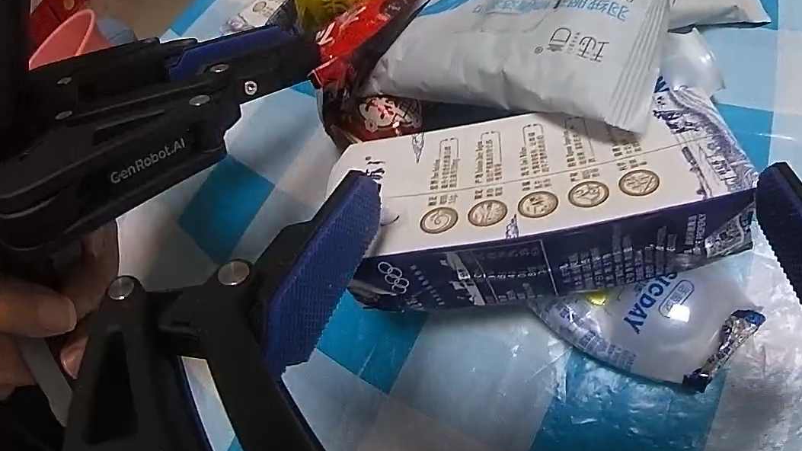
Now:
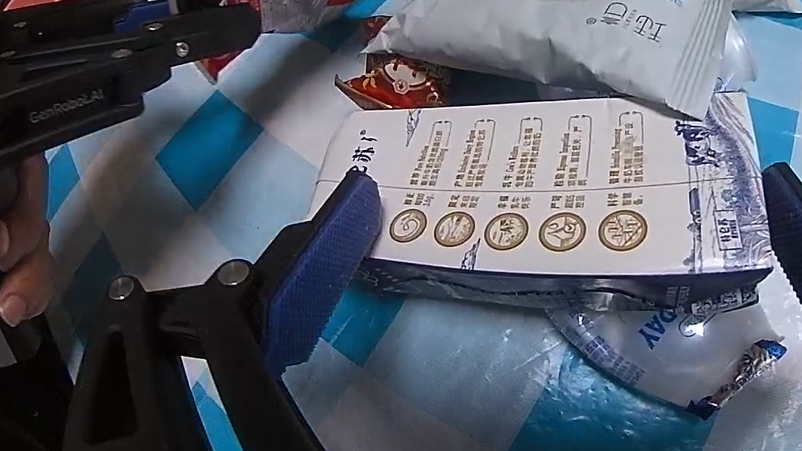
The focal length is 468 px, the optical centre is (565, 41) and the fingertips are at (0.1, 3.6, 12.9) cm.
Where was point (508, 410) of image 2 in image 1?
[523, 419]
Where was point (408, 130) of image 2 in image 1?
[414, 152]
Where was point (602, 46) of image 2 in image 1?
[548, 73]
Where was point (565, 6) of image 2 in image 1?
[517, 37]
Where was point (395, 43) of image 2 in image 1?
[383, 85]
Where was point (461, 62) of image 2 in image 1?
[437, 97]
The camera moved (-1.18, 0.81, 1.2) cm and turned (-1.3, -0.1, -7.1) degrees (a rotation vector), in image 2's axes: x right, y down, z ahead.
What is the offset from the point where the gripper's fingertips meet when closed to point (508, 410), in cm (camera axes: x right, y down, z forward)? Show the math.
Match in image 1: (523, 419)
Lens distortion: too large to triangulate
Depth by eye ≈ 11.1 cm
Right of the camera ≈ -1.8 cm
Down from the camera ≈ 11.5 cm
Offset = (right, down, depth) - fingertips = (-1.8, 11.5, 11.1) - (0.1, 3.6, 12.9) = (-1.9, 7.9, -1.8) cm
Between the fingers? no
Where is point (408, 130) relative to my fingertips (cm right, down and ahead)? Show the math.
Match in image 1: (414, 152)
Lens distortion: too large to triangulate
Depth by eye ≈ 14.0 cm
Right of the camera ≈ -5.0 cm
Down from the camera ≈ 2.8 cm
Offset = (right, down, depth) - fingertips = (-5.0, 2.8, 14.0) - (0.1, 3.6, 12.9) = (-5.1, -0.8, 1.1) cm
Between the fingers? no
